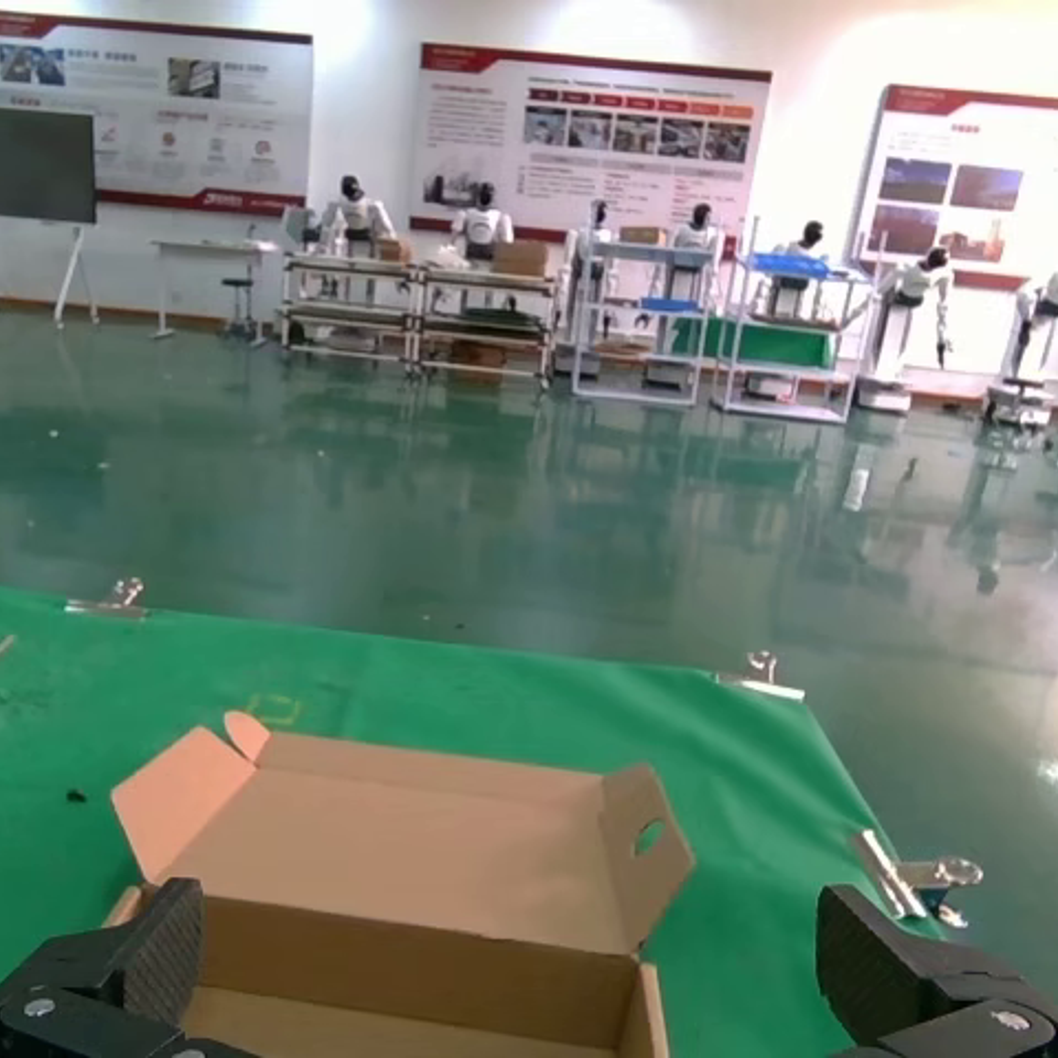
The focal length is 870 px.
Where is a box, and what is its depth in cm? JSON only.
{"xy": [408, 871], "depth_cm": 48.7}
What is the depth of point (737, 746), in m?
0.662
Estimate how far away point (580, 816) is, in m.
0.554
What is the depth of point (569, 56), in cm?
542.8
